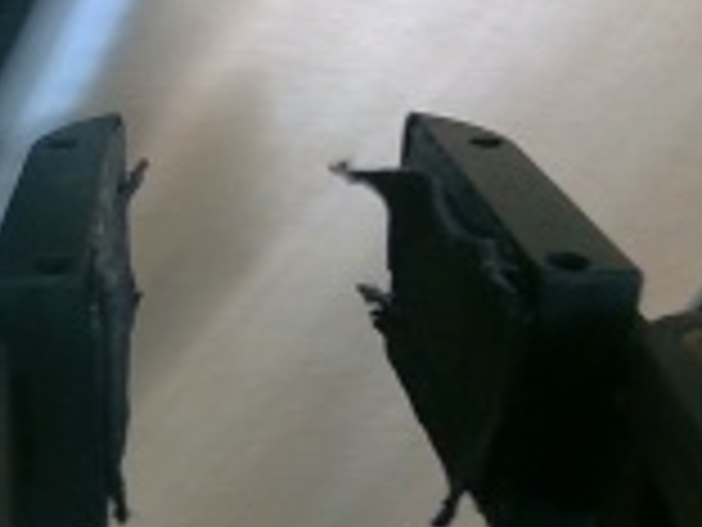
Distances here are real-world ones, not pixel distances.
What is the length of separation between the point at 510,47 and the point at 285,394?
0.197ft

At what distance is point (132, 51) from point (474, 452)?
7.1cm

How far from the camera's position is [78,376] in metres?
0.078

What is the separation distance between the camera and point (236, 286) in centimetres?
14.0

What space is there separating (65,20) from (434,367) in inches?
2.63

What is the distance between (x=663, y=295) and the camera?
163mm

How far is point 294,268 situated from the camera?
0.466 ft

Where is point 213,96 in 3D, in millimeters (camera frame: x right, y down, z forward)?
(-19, -23, 133)

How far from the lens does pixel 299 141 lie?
5.43 inches

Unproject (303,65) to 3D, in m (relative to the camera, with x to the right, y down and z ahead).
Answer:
(-0.007, -0.028, 0.136)

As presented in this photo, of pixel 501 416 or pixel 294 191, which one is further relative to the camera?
pixel 294 191

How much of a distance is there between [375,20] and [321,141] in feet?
0.060

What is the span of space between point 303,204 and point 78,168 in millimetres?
49

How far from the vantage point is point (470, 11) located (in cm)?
14.1

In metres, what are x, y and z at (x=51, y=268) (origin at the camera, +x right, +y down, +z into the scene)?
(-0.025, 0.000, 0.079)

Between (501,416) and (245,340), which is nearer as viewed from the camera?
(501,416)

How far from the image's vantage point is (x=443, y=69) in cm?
14.2

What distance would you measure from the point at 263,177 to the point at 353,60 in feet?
0.068

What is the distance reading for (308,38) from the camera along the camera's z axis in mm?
135

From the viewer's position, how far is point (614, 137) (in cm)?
15.3
